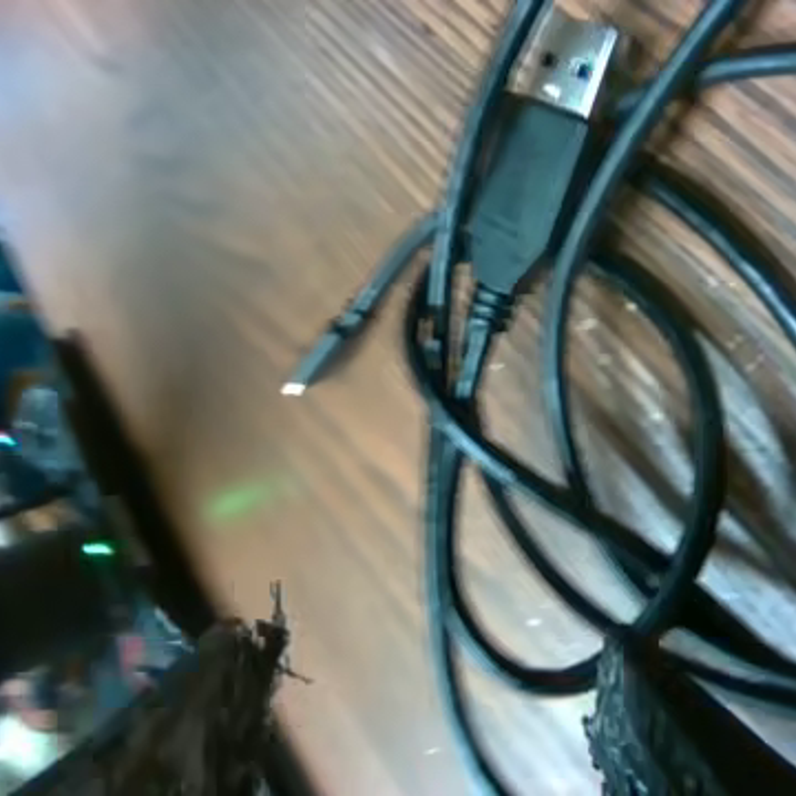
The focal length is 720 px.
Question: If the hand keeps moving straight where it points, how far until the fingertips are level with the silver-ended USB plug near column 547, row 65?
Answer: 55 millimeters

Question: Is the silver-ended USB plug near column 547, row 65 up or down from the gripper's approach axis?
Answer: up

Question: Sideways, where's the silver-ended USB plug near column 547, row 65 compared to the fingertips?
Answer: right by 17 millimeters

